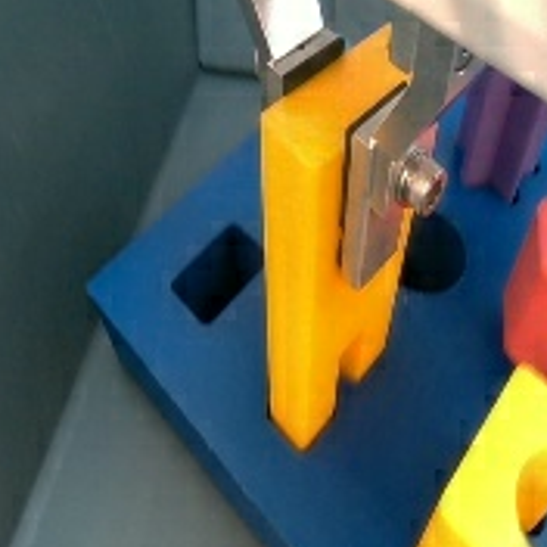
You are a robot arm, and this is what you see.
What's the straight distance from pixel (17,122) over to pixel (327,352)?
A) 2 cm B) 9 cm C) 4 cm D) 18 cm
Answer: D
dist pixel (45,175) to pixel (321,250)?
A) 10 cm B) 19 cm
Answer: B
Camera distance of pixel (321,250)?
A) 23 cm B) 13 cm
Answer: B
Find the distance between pixel (327,352) and the camera.
A) 16 cm B) 8 cm
Answer: A
What distance is pixel (45,175) from the camera at?
A) 26 cm B) 70 cm C) 16 cm D) 43 cm
Answer: A
How much distance separates the camera from pixel (160,501)?
A) 24 cm B) 188 cm C) 47 cm D) 94 cm
Answer: A
In this picture, how far from the camera is pixel (299,7)?
A) 13 cm B) 9 cm
Answer: A
Work out how far pixel (17,122) is from the camera's viewpoint.
A) 25 cm B) 51 cm
Answer: A
